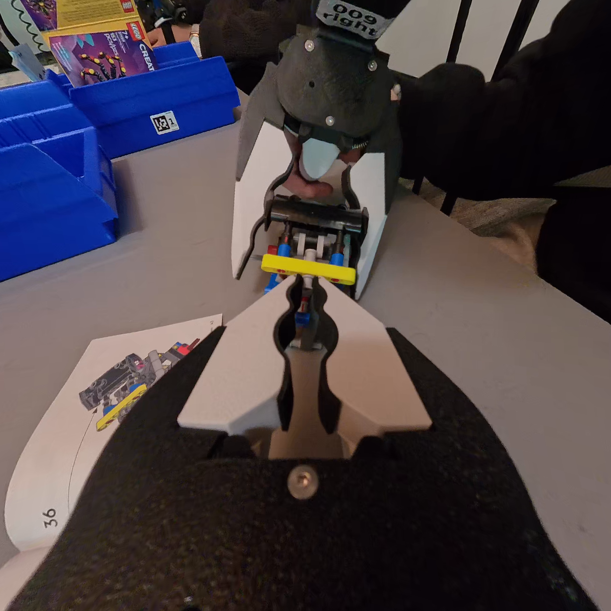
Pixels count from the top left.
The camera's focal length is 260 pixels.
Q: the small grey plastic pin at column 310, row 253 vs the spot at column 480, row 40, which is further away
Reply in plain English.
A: Looks like the spot at column 480, row 40.
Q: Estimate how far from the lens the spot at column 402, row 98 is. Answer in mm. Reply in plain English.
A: The camera is 227 millimeters from the spot at column 402, row 98.
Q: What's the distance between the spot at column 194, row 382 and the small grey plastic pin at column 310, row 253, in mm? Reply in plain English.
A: Best guess: 103 millimeters.
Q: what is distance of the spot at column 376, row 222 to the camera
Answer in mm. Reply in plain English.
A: Roughly 181 millimeters.
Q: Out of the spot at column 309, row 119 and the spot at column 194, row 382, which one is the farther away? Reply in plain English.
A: The spot at column 309, row 119 is further.
